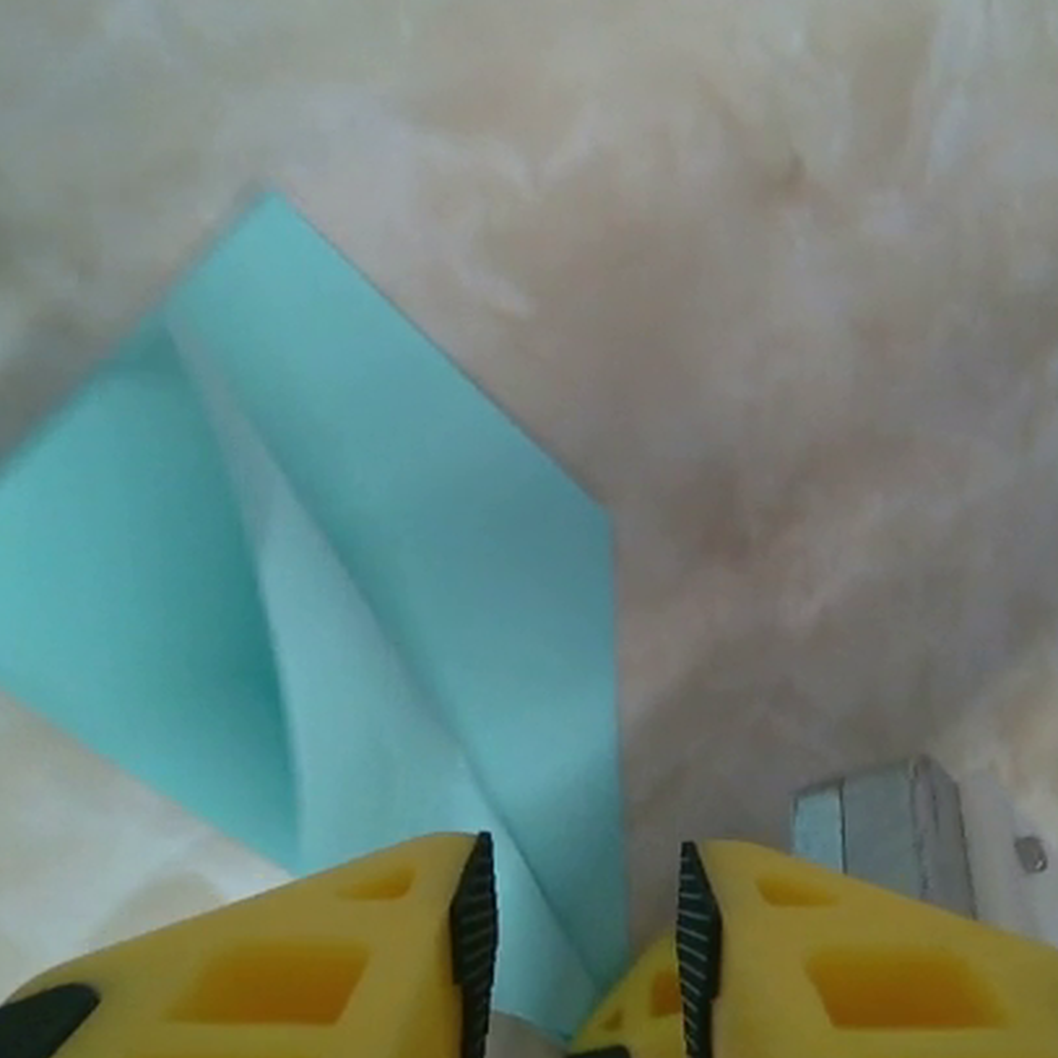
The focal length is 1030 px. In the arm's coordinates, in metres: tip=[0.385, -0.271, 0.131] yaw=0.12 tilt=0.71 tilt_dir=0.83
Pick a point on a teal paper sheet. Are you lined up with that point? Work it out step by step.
Teal paper sheet: at (282, 570)
Where the gripper would land if lowered vertically: (255, 687)
Gap right in the image ≈ 0.005 m
Gap up in the image ≈ 0.022 m
Image right, in the arm's axes = (cos(yaw), sin(yaw)) = (cos(0.12), sin(0.12)) = (0.993, 0.120)
Image up, in the arm's axes = (-sin(yaw), cos(yaw)) = (-0.120, 0.993)
Move = gap right * image right + gap up * image up = 0.005 * (0.993, 0.120) + 0.022 * (-0.120, 0.993) = (0.002, 0.022) m
Target = tip + move = (0.385, -0.271) + (0.002, 0.022) = (0.387, -0.249) m
Distance to move = sqrt(0.002^2 + 0.022^2) = 0.022 m
Lined up (within 0.02 m)? 0.022 >= 0.02, so no
